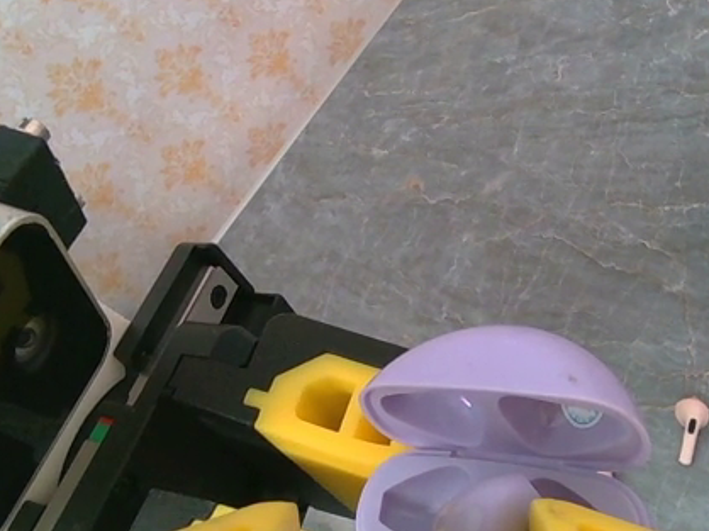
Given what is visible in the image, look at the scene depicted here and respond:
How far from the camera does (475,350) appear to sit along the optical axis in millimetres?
103

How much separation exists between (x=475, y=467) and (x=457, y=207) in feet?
1.28

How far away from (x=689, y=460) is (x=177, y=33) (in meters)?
0.56

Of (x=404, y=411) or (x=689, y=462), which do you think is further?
(x=689, y=462)

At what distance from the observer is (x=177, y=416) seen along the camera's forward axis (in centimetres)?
14.3

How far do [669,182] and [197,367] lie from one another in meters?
0.34

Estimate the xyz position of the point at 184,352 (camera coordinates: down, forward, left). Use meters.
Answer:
(0.019, 0.149, 0.037)

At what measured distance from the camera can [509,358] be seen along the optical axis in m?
0.10

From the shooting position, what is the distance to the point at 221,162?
0.72 m

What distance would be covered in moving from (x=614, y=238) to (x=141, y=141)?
464 mm

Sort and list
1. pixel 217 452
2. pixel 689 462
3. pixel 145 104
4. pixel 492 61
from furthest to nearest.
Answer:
pixel 145 104 → pixel 492 61 → pixel 689 462 → pixel 217 452

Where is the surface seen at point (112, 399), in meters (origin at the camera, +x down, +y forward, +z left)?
(0.029, 0.145, 0.051)

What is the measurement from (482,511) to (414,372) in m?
0.02

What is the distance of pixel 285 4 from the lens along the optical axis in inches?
26.85

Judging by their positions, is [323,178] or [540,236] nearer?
[540,236]

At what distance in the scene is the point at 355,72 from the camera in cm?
64.7

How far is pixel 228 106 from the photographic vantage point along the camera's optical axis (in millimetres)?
695

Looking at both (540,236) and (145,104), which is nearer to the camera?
(540,236)

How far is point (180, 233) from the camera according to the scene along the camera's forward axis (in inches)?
28.52

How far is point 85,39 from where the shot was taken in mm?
600

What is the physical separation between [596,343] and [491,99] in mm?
228

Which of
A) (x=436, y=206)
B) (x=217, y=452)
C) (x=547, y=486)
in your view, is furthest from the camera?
(x=436, y=206)

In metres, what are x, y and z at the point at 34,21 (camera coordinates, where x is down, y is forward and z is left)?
(-0.202, 0.574, 0.264)
